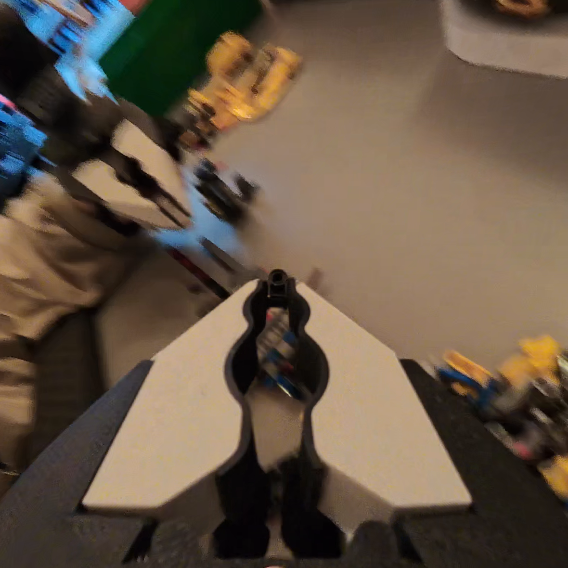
1. Range to point column 108, row 26? Give it in m.
1.456m
2. Find the depth of point column 71, row 79. Give it in m.
1.093m
3. I'd like to know how much farther point column 556, row 187 is than point column 84, row 479 from where the camera is. Give it in m.
0.174m
4. Which of these two is further from the camera: the small black connector at column 277, row 282, point column 349, row 354?
the small black connector at column 277, row 282
5. What's the depth to point column 85, row 38? Give it in m.
1.466m
6. Could you estimate how far point column 122, row 358 is from the camera? Give it in m.
0.392m
7. How far is the small black connector at column 277, row 282 from point column 84, row 479? Give it in m.
0.093m
